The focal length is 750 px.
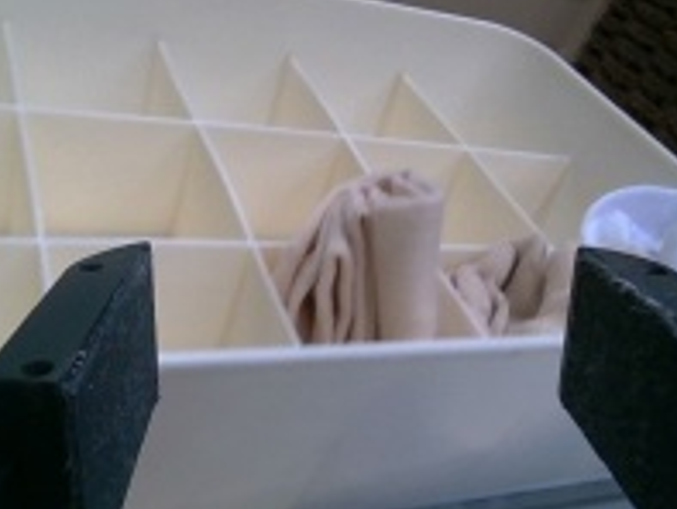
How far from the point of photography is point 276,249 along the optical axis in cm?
21.3

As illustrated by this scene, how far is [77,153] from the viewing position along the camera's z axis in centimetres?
23.9

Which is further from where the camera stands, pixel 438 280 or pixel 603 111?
pixel 603 111

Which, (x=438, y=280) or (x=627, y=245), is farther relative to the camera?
(x=627, y=245)

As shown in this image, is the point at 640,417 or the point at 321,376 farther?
the point at 321,376

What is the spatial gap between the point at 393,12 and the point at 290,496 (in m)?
0.221

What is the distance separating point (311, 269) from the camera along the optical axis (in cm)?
21.1

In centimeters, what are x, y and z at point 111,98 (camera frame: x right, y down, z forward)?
(-9.2, -6.3, 29.9)

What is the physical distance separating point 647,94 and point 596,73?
37mm

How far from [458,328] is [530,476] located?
55 millimetres

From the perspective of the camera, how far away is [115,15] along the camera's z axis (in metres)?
0.280

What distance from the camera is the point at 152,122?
0.798 ft

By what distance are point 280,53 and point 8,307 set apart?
0.571 ft

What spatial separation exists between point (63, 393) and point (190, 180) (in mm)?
193

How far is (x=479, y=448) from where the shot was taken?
0.201m

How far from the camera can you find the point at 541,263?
235 mm

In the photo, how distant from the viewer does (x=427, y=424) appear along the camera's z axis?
0.182 m

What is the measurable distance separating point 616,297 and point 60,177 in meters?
0.201

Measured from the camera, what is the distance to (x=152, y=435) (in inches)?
5.75

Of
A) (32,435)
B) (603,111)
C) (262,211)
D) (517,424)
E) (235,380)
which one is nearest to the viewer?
(32,435)

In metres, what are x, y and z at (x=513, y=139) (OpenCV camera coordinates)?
(0.082, -0.054, 0.362)

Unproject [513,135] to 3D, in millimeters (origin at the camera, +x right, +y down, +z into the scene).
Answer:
(82, -56, 362)

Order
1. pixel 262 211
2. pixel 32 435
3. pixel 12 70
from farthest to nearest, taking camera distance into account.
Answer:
1. pixel 262 211
2. pixel 12 70
3. pixel 32 435
